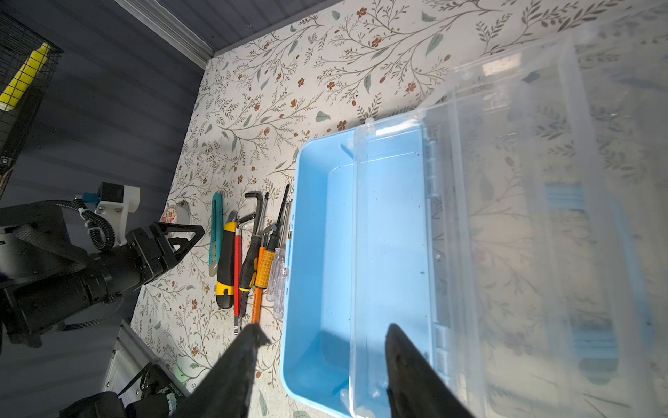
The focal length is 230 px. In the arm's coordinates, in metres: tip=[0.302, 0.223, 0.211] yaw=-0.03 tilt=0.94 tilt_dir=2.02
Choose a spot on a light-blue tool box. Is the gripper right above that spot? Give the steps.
Light-blue tool box: pixel (481, 212)
Going straight down, the gripper lands at: (417, 307)
Error right in the image ≈ 0.075 m
Error up in the image ≈ 0.087 m
Image right, in the arm's axes = (cos(yaw), sin(yaw)) = (cos(-0.03), sin(-0.03)) = (1.000, -0.030)
Image up, in the arm's axes = (-sin(yaw), cos(yaw)) = (0.030, 1.000)
Move = error right · image right + error up · image up = 0.075 · (1.000, -0.030) + 0.087 · (0.030, 1.000) = (0.078, 0.085) m
Goal = tip + move = (0.302, 0.223) + (0.078, 0.085) = (0.380, 0.308) m
Distance to move = √(0.078² + 0.085²) = 0.115 m
Lined up (within 0.02 m)? 0.115 ≥ 0.02, so no
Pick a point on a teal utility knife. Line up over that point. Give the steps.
Teal utility knife: pixel (216, 203)
Going straight down, the gripper lands at: (417, 307)
Error right in the image ≈ -0.369 m
Error up in the image ≈ 0.179 m
Image right, in the arm's axes = (cos(yaw), sin(yaw)) = (cos(-0.03), sin(-0.03)) = (1.000, -0.030)
Image up, in the arm's axes = (-sin(yaw), cos(yaw)) = (0.030, 1.000)
Move = error right · image right + error up · image up = -0.369 · (1.000, -0.030) + 0.179 · (0.030, 1.000) = (-0.364, 0.190) m
Goal = tip + move = (0.302, 0.223) + (-0.364, 0.190) = (-0.062, 0.413) m
Distance to move = √((-0.364)² + 0.190²) = 0.411 m
Lined up to begin with (within 0.02 m)? 0.411 ≥ 0.02, so no
